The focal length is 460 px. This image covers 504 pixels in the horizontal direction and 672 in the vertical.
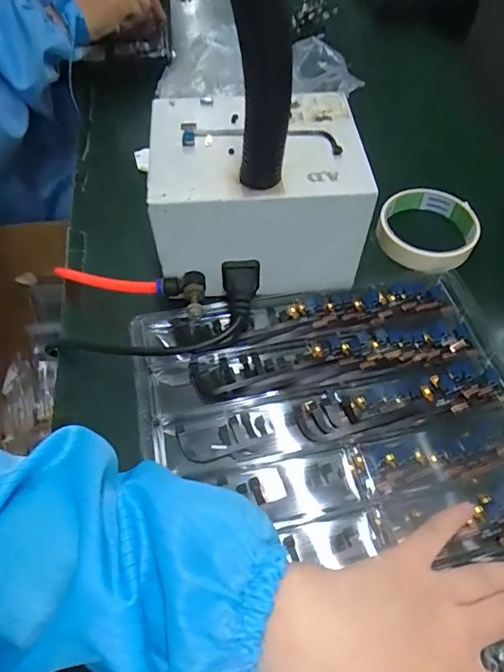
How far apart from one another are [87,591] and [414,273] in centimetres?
33.7

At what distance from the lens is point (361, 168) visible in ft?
1.057

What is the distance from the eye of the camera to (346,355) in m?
0.350

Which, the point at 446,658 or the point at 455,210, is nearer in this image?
the point at 446,658

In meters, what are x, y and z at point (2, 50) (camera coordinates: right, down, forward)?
(-0.257, -0.295, 0.480)

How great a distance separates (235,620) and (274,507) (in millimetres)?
104

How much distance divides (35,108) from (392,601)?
0.594 meters

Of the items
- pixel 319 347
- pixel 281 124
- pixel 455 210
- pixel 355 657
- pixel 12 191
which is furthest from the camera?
pixel 12 191

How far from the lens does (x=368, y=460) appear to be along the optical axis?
31.1cm

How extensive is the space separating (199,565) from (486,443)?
222mm

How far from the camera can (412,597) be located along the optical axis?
0.223 meters

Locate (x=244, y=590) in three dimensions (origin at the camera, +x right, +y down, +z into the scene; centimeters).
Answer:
(-0.3, 11.0, 20.1)

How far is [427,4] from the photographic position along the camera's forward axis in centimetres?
69.9

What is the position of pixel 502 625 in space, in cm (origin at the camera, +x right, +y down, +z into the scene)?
(12.8, 14.8, 23.7)

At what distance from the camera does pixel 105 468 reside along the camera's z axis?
259mm

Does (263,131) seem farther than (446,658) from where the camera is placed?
Yes

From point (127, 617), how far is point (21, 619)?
0.064 m

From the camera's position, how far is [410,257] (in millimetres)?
406

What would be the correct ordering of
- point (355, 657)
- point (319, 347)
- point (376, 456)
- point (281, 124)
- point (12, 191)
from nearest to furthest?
point (355, 657) → point (281, 124) → point (376, 456) → point (319, 347) → point (12, 191)

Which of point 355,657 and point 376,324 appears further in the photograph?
point 376,324

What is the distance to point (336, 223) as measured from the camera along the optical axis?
1.098 feet

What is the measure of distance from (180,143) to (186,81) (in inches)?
10.40

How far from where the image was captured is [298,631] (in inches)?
7.78
